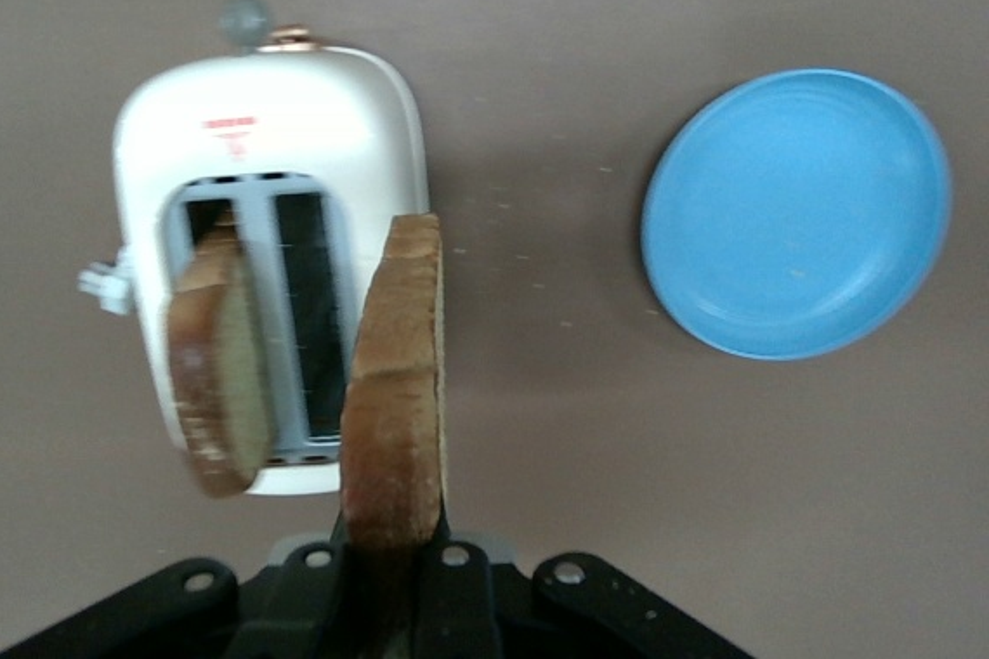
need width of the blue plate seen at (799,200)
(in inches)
7.8 inches
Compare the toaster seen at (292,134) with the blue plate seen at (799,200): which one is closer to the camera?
the toaster
